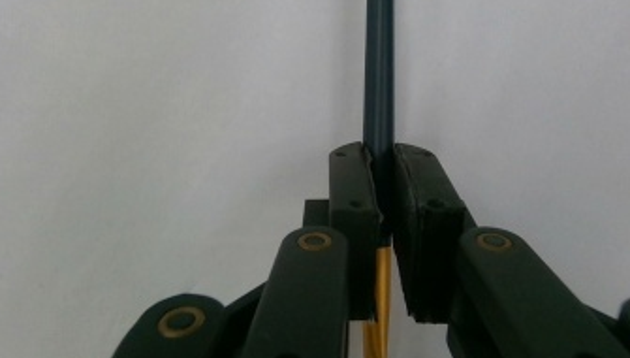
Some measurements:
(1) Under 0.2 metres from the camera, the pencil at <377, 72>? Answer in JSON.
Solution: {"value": true}
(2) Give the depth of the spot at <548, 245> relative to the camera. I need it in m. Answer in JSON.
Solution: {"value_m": 0.111}
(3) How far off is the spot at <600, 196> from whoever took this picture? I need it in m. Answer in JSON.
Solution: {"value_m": 0.109}
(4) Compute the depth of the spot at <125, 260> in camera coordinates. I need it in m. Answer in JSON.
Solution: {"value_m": 0.124}
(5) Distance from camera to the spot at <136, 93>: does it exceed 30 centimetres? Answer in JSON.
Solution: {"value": false}
